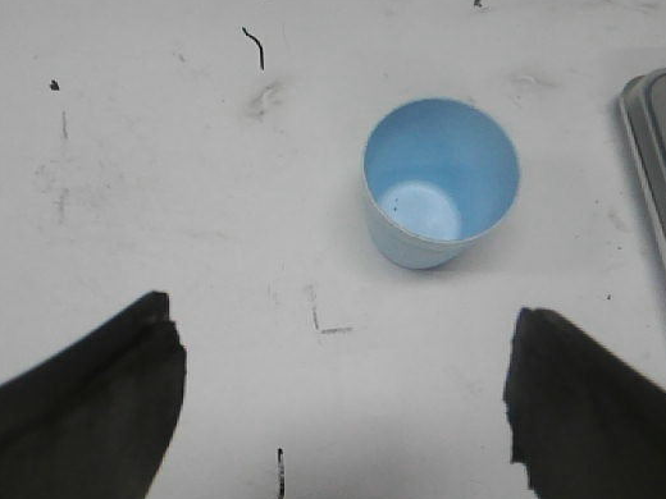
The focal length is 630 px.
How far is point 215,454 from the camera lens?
1.076 feet

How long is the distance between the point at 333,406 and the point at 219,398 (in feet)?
0.194

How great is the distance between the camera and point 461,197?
0.360m

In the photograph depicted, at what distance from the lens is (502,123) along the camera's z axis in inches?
15.48

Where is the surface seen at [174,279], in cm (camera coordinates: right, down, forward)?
(-8.7, 1.6, 35.4)

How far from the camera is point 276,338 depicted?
34.7cm

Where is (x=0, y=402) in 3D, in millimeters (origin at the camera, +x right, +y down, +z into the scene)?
(-39, 18, 78)

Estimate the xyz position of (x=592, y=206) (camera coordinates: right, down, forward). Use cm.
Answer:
(15.8, -2.6, 37.6)

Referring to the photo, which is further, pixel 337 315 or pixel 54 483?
pixel 337 315

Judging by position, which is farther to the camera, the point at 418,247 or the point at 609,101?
the point at 609,101

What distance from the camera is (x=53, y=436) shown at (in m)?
0.077

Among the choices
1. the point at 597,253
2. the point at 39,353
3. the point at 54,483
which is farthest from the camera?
the point at 597,253

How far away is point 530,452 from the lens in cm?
10.6

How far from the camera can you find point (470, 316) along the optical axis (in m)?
0.354

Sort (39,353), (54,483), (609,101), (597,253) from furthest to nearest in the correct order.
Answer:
(609,101), (597,253), (39,353), (54,483)

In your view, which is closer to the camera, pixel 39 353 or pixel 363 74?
pixel 39 353

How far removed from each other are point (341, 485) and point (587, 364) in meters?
0.257

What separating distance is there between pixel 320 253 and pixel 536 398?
26.2 cm

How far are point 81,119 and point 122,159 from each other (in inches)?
1.48

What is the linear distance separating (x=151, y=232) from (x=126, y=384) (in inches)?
11.06

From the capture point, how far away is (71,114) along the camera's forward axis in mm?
384

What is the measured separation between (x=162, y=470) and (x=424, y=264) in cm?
16.8

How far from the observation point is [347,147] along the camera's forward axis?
1.260ft
